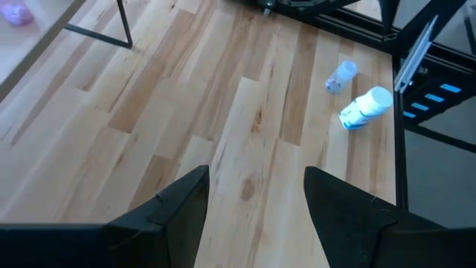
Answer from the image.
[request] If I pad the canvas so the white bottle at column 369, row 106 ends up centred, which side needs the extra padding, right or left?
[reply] right
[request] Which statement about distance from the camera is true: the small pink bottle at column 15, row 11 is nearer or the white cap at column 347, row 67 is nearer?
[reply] the small pink bottle is nearer
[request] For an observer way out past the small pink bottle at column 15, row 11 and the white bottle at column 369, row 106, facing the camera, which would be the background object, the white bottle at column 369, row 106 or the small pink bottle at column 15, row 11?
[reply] the small pink bottle
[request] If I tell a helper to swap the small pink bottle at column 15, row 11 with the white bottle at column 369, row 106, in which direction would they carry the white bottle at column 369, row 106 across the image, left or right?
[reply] left
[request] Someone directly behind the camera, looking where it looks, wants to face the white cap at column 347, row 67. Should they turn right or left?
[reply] right
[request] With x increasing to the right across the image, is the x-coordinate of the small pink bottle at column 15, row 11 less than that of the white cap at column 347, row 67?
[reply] yes
